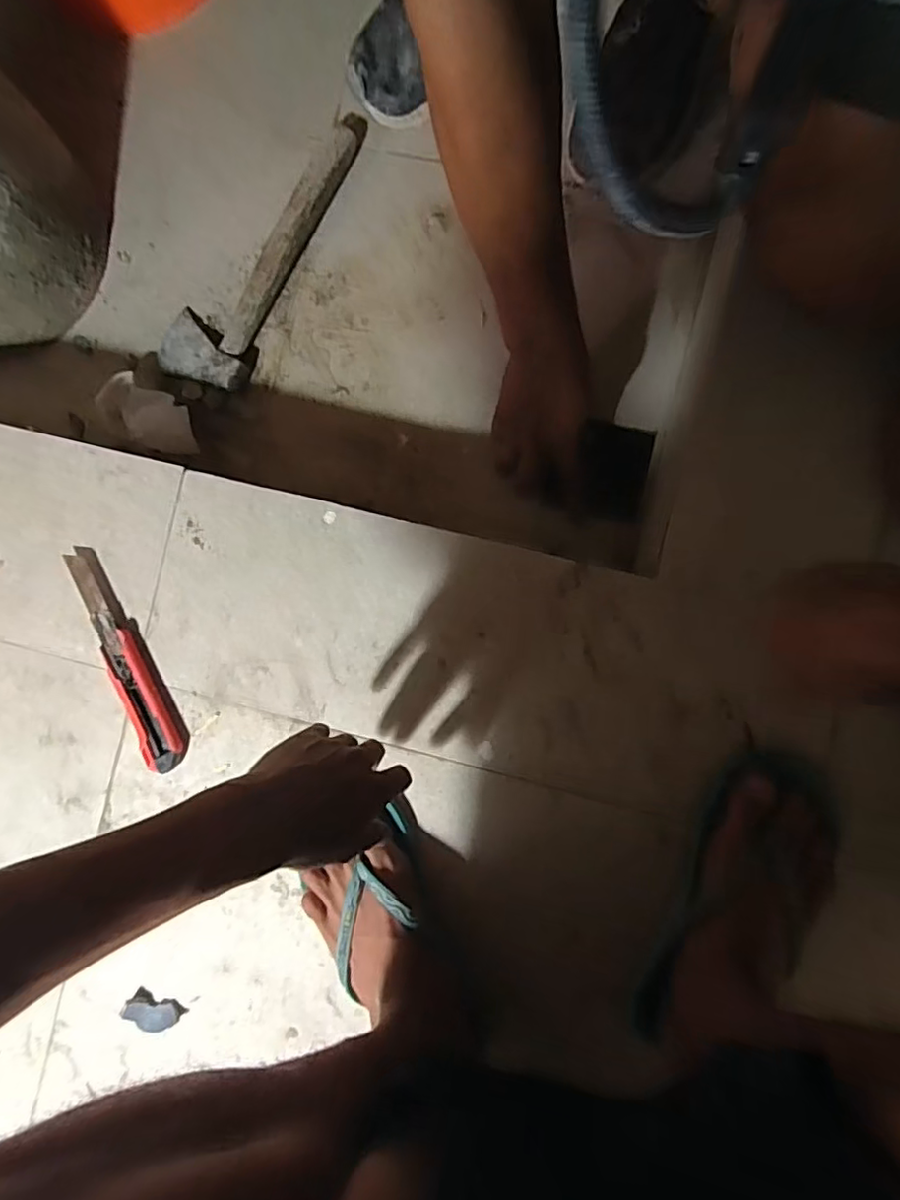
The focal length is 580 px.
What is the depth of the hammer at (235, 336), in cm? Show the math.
Edges: (347, 114), (210, 388)
Real span across the view ~ 33.4 cm
Span in the image = sqrt((347 - 210)**2 + (388 - 114)**2) = 306 px
Distance = focal length * real span / span in the image = 580 * 33.4 / 306 = 63.3 cm
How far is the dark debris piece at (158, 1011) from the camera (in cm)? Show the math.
Edges: (131, 996), (175, 1025)
Real span across the view ~ 4.7 cm
Span in the image = sqrt((175 - 131)**2 + (1025 - 996)**2) = 53 px
Distance = focal length * real span / span in the image = 580 * 4.7 / 53 = 51.4 cm
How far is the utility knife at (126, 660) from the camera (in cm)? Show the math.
Edges: (83, 546), (175, 768)
Real span across the view ~ 21.6 cm
Span in the image = sqrt((175 - 83)**2 + (768 - 546)**2) = 240 px
Distance = focal length * real span / span in the image = 580 * 21.6 / 240 = 52.2 cm
